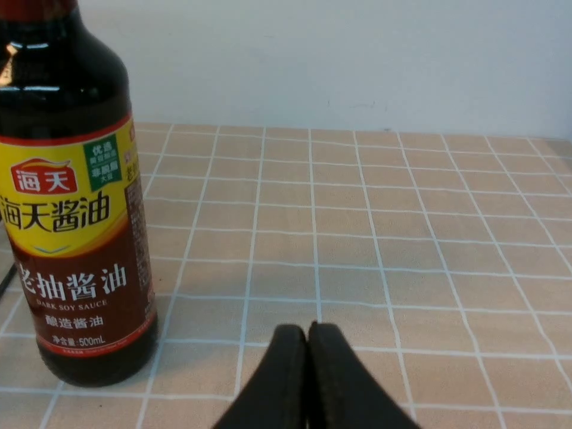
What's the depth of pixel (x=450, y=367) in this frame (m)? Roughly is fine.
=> 0.33
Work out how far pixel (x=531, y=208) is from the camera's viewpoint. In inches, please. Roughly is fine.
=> 19
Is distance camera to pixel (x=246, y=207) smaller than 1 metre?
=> Yep
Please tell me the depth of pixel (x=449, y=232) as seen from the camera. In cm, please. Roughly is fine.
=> 45
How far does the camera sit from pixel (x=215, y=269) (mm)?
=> 401
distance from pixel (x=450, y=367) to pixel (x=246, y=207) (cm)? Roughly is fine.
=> 22
